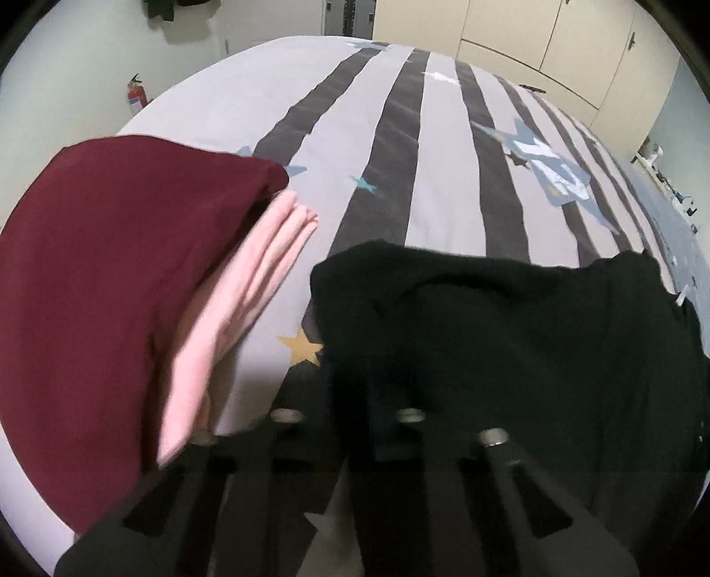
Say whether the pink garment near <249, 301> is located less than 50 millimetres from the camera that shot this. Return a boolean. false
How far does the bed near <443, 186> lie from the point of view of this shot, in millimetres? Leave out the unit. 172
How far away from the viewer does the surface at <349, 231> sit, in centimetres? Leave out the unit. 14.6
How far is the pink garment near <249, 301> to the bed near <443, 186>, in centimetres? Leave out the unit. 14.6
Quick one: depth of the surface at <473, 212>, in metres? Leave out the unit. 0.163
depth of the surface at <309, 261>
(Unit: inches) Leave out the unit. 5.4
